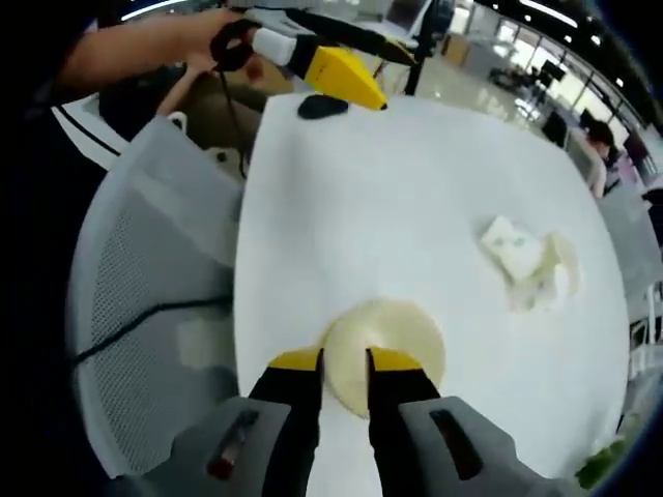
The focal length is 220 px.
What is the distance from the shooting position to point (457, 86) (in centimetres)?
245.6

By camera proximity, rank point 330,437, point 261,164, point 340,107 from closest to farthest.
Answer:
point 330,437
point 261,164
point 340,107

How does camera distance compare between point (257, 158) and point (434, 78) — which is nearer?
point (257, 158)

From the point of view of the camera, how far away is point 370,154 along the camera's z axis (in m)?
0.321

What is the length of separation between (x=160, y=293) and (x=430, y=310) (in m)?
0.290

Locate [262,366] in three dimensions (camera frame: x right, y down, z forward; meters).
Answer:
(-0.082, 0.117, 0.194)

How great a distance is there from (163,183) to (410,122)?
433mm

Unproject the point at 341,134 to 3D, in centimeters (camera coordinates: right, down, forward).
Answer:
(-0.1, -20.3, 34.0)

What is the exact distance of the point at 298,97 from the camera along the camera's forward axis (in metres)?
0.396

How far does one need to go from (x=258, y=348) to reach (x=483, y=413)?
282mm

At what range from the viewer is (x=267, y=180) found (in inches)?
11.37

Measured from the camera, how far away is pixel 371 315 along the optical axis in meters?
0.217

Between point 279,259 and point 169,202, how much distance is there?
0.145 m

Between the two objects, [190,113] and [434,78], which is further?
[434,78]

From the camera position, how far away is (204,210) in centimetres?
23.0

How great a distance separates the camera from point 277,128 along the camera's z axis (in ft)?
1.120

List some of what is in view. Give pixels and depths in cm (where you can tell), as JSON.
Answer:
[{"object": "single cup", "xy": [386, 341], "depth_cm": 20.8}, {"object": "white mesh chair", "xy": [145, 270]}]

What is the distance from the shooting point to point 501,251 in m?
0.226
